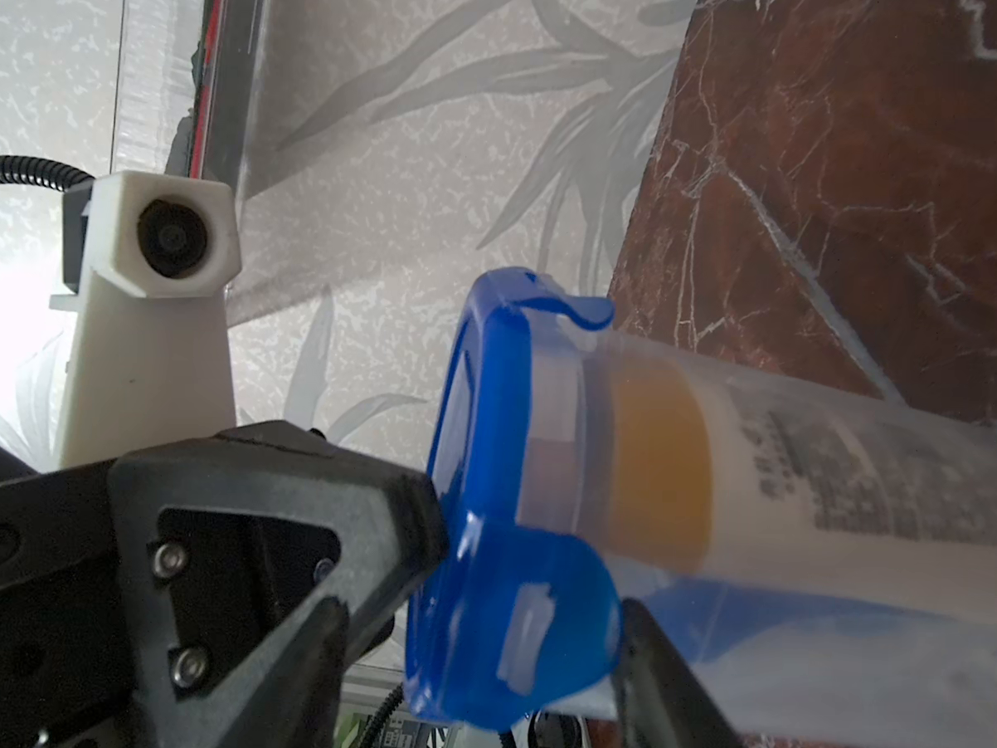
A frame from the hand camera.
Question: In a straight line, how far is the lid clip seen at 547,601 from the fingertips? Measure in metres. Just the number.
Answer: 0.013

